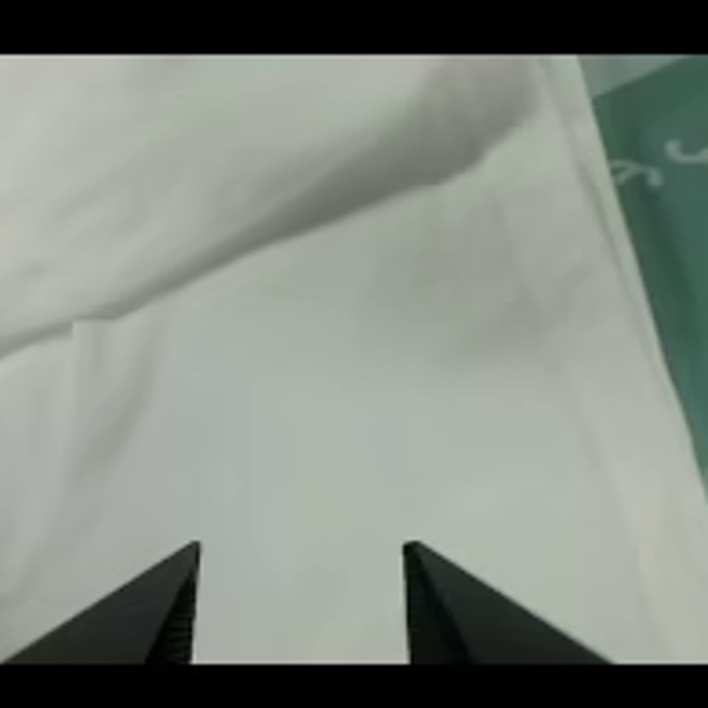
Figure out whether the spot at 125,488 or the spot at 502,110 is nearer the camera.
The spot at 502,110.
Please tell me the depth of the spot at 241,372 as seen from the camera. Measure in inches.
11.1in.
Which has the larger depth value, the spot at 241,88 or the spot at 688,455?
The spot at 241,88.
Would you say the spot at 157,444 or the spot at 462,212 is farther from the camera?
The spot at 157,444.
